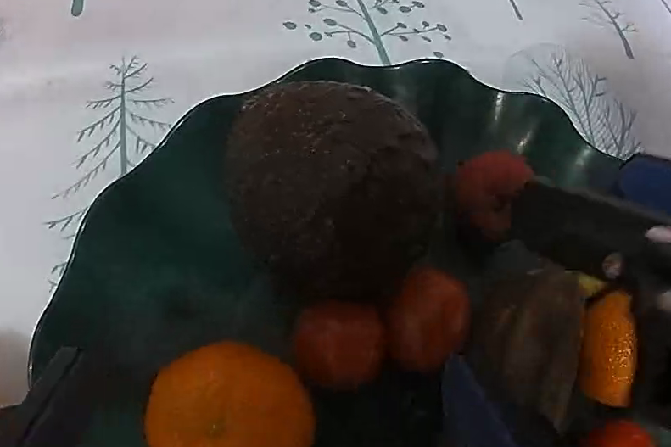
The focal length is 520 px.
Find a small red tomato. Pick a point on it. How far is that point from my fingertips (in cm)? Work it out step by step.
Where the fingertips would meet: at (262, 355), depth ≈ 13.1 cm
Small red tomato: at (339, 343), depth ≈ 13.9 cm
Forward = object depth - fingertip depth = 13.9 - 13.1 = 0.8 cm
Right of the fingertips ≈ 2.1 cm
Down from the fingertips ≈ -0.1 cm
Total distance = √(forward² + right² + down²) = √(0.8² + 2.1² + (-0.1)²) = 2.2 cm
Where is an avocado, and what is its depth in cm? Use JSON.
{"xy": [331, 180], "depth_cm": 13.0}
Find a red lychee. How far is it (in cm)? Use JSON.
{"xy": [492, 192], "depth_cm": 16.3}
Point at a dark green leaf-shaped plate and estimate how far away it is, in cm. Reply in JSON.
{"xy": [131, 256], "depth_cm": 15.7}
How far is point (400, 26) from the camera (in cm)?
22.9
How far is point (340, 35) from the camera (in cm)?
22.4
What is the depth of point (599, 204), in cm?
9.8
